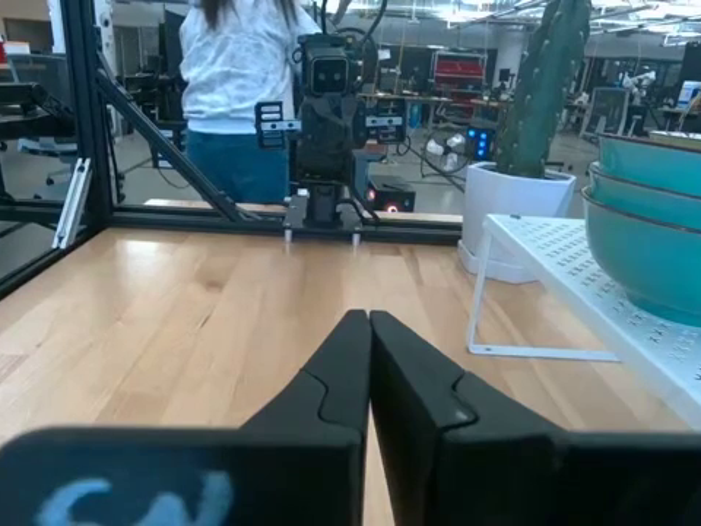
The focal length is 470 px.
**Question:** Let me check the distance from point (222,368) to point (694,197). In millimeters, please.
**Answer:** 369

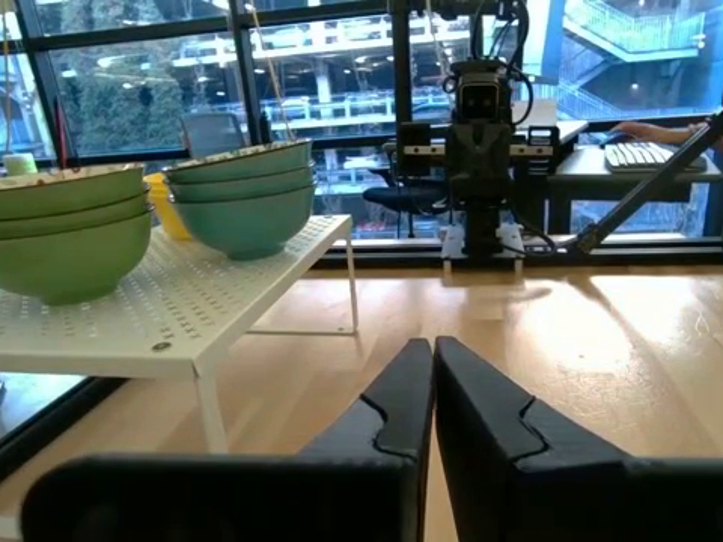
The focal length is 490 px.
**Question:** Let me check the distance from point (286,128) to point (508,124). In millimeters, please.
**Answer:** 3071

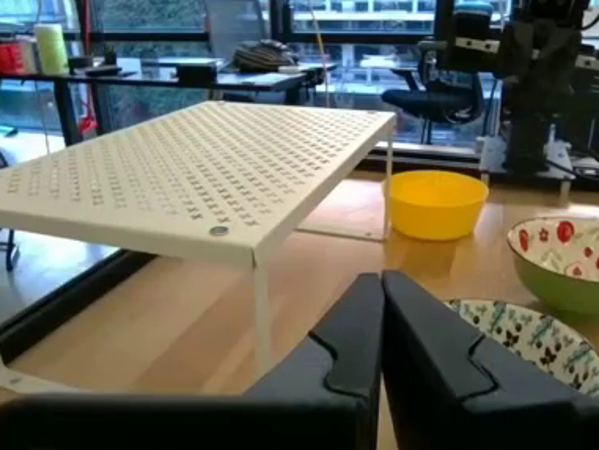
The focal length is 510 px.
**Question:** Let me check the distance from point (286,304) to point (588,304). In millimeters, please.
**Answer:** 241

